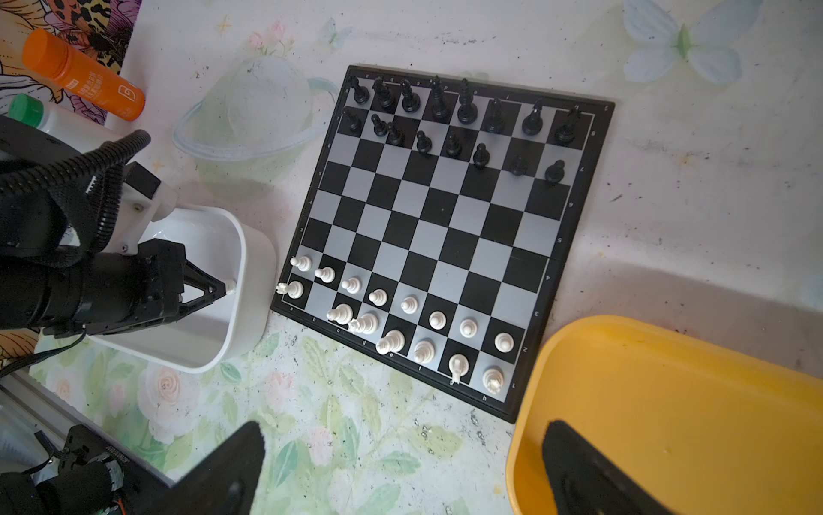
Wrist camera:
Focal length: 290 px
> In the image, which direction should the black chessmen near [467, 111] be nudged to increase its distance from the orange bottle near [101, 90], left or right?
Right
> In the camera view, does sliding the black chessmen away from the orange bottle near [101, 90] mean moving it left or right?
Right
